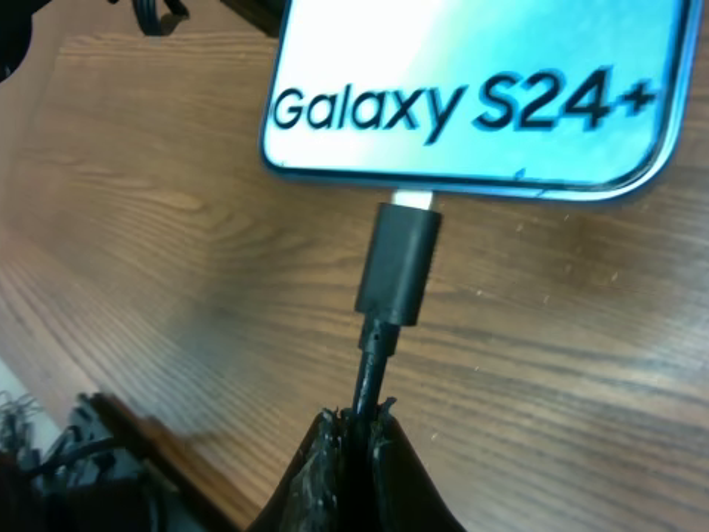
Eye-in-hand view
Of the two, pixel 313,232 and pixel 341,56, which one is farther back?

pixel 313,232

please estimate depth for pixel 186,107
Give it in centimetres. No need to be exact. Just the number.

48

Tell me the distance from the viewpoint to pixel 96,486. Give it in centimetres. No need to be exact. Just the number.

32

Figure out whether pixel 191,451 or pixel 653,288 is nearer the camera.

pixel 653,288

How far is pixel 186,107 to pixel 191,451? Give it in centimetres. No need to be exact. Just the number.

32

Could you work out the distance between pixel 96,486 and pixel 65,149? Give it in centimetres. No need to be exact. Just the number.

46

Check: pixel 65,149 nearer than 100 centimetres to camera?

Yes.

